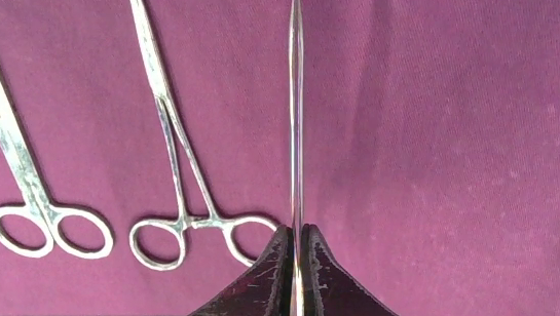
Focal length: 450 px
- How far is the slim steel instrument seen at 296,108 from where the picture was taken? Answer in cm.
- 15.2 cm
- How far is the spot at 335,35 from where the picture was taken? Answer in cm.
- 13.8 cm
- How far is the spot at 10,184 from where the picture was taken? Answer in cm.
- 18.5 cm
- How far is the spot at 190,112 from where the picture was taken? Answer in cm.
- 15.8 cm
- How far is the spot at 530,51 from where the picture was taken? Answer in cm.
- 13.2 cm
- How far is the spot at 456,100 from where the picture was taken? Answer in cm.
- 14.4 cm
